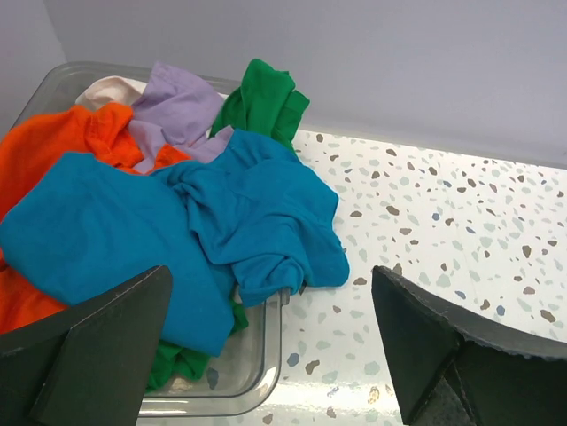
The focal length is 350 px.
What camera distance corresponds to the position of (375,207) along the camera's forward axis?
0.53 metres

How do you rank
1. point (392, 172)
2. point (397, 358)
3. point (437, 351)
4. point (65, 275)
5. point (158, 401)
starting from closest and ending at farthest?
point (437, 351)
point (397, 358)
point (65, 275)
point (158, 401)
point (392, 172)

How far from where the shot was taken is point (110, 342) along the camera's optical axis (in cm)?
9.6

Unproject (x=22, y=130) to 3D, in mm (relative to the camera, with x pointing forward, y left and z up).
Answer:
(348, 272, 87)

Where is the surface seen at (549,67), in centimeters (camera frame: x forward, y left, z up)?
(52.0, -39.7, 22.5)

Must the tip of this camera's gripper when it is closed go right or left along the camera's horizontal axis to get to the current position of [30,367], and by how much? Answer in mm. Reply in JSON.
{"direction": "left", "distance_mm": 42}

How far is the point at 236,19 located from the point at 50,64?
10.22 inches

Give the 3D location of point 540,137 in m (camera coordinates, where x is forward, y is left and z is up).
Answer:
(0.638, -0.470, 0.147)

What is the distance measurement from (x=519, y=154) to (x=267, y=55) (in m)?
0.52

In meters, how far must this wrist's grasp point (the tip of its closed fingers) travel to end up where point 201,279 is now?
0.20

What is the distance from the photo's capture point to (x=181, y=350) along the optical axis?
0.33 meters

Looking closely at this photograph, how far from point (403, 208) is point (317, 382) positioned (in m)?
0.29

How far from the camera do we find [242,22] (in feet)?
1.53

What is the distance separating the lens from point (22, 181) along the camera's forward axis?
1.116ft

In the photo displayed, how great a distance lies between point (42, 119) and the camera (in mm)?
368

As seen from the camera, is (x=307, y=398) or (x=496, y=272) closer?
(x=307, y=398)

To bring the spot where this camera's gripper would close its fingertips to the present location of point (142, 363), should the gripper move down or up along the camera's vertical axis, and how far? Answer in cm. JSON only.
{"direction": "down", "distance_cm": 2.6}

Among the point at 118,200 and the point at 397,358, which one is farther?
the point at 118,200

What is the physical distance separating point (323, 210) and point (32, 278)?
29.2cm

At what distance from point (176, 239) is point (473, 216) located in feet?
1.50

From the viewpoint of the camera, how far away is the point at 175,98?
461 mm

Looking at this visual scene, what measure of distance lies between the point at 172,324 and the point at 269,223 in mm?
131

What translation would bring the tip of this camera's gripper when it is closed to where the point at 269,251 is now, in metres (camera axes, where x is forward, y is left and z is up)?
(0.186, 0.011, -0.010)

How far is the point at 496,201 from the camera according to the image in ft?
1.90

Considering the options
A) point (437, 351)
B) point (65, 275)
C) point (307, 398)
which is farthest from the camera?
point (307, 398)

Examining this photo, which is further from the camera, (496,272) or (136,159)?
(496,272)

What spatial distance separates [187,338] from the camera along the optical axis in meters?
0.31
